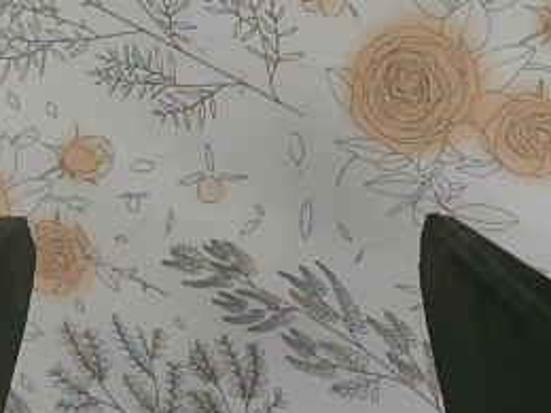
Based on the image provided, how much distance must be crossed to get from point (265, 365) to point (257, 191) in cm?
6.0

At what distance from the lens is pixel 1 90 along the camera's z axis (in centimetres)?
29.8

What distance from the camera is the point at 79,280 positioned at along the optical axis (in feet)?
0.99

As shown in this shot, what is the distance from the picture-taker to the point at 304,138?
28.2 centimetres

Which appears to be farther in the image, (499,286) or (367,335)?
(367,335)

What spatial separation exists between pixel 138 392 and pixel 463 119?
14.9 centimetres

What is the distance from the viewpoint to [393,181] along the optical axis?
280 mm

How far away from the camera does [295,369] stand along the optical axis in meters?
0.29

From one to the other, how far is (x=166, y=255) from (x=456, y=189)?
102 mm

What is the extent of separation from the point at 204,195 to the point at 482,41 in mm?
106

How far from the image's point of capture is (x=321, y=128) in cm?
28.1

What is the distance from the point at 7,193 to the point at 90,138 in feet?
0.13

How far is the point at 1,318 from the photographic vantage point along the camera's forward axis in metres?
0.13

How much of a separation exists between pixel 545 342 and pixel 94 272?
228 millimetres

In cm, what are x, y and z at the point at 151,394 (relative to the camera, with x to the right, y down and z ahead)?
(-4.5, 6.7, 30.3)

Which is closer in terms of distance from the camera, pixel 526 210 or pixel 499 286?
pixel 499 286

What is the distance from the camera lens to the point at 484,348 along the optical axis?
0.379 ft

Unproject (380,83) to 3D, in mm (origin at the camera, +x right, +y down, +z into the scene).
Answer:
(35, -41, 276)

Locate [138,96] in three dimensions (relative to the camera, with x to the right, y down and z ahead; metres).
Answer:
(-0.048, -0.039, 0.290)

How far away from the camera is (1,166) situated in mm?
301
